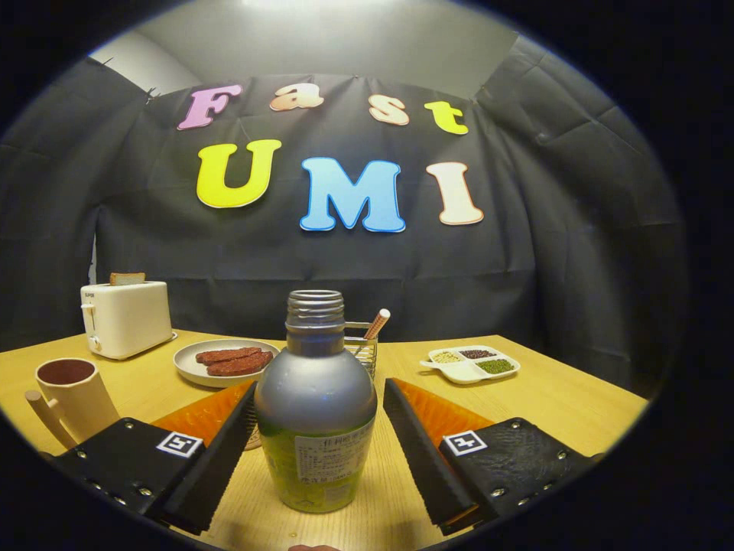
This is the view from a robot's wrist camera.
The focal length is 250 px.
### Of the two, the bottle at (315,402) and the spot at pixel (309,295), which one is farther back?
The spot at pixel (309,295) is the more distant one.

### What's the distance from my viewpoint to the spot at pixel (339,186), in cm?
The camera is 73.5 centimeters from the spot at pixel (339,186).

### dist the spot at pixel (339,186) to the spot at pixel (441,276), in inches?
About 17.5 inches apart.

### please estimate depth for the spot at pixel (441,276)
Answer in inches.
It's about 29.0 inches away.

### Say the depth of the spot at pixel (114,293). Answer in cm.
The spot at pixel (114,293) sits about 27.4 centimeters away.

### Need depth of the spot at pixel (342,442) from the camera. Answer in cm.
It's 9.3 centimeters away.

